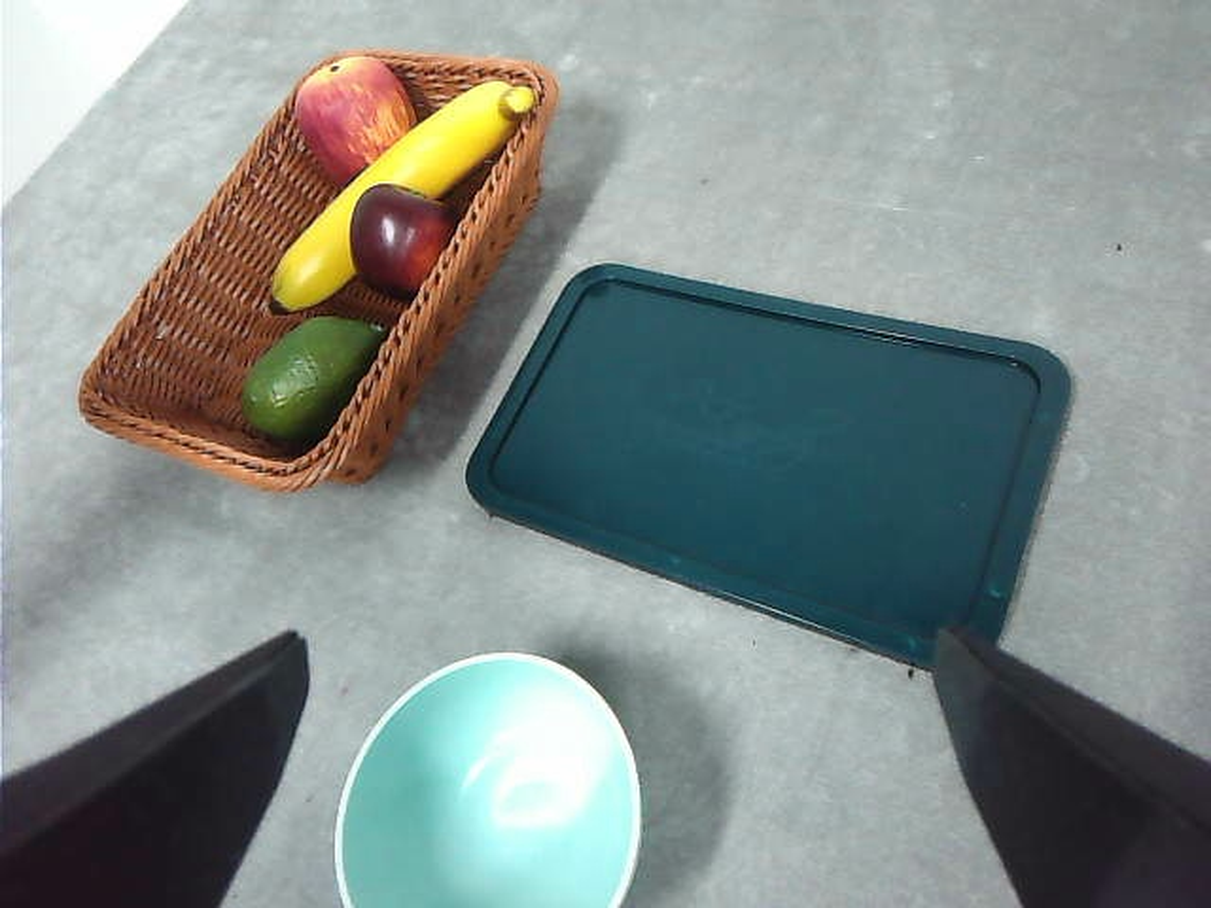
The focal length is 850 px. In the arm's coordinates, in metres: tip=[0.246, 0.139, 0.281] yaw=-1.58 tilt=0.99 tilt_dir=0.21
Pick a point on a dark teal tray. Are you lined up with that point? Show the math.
Dark teal tray: pixel (767, 456)
Spot straight below the gripper: (825, 883)
Error right in the image ≈ -0.004 m
Error up in the image ≈ 0.184 m
Image right, in the arm's axes = (cos(yaw), sin(yaw)) = (cos(-1.58), sin(-1.58)) = (-0.009, -1.000)
Image up, in the arm's axes = (-sin(yaw), cos(yaw)) = (1.000, -0.009)
Move = error right · image right + error up · image up = -0.004 · (-0.009, -1.000) + 0.184 · (1.000, -0.009) = (0.184, 0.002) m
Target = tip + move = (0.246, 0.139) + (0.184, 0.002) = (0.430, 0.141) m
Length of the move = √(0.184² + 0.002²) = 0.184 m
Lined up (within 0.02 m)? 0.184 ≥ 0.02, so no
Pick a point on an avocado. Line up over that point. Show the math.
Avocado: pixel (307, 375)
Spot straight below the gripper: (825, 883)
Error right in the image ≈ -0.227 m
Error up in the image ≈ 0.232 m
Image right, in the arm's axes = (cos(yaw), sin(yaw)) = (cos(-1.58), sin(-1.58)) = (-0.009, -1.000)
Image up, in the arm's axes = (-sin(yaw), cos(yaw)) = (1.000, -0.009)
Move = error right · image right + error up · image up = -0.227 · (-0.009, -1.000) + 0.232 · (1.000, -0.009) = (0.234, 0.225) m
Target = tip + move = (0.246, 0.139) + (0.234, 0.225) = (0.480, 0.364) m
Length of the move = √(0.234² + 0.225²) = 0.325 m
Lined up already (within 0.02 m)? 0.325 ≥ 0.02, so no
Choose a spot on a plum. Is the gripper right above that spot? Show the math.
Plum: pixel (400, 235)
Spot straight below the gripper: (825, 883)
Error right in the image ≈ -0.179 m
Error up in the image ≈ 0.309 m
Image right, in the arm's axes = (cos(yaw), sin(yaw)) = (cos(-1.58), sin(-1.58)) = (-0.009, -1.000)
Image up, in the arm's axes = (-sin(yaw), cos(yaw)) = (1.000, -0.009)
Move = error right · image right + error up · image up = -0.179 · (-0.009, -1.000) + 0.309 · (1.000, -0.009) = (0.311, 0.176) m
Target = tip + move = (0.246, 0.139) + (0.311, 0.176) = (0.557, 0.315) m
Length of the move = √(0.311² + 0.176²) = 0.357 m
Lined up (within 0.02 m)? 0.357 ≥ 0.02, so no
